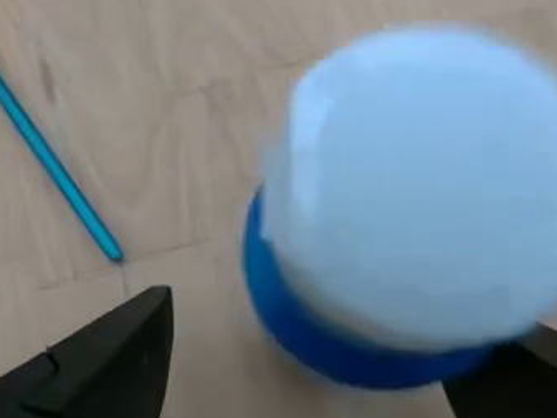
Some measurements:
To have my jaws aim straight at the blue paint bottle at (418, 212), which way in my camera view: up or down? Should be up.
Quick one: lateral offset from the jaws to the blue paint bottle at (418, 212)? Round it. Looks like 1 cm to the right.
